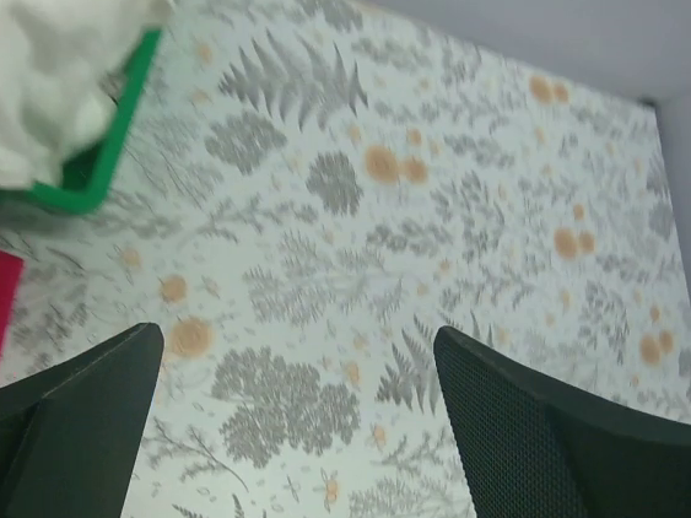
Lining my fingers up with the cloth at (6,107) takes a sideways move of 14.9 centimetres left.
The cloth at (6,107) is at a depth of 24.4 centimetres.
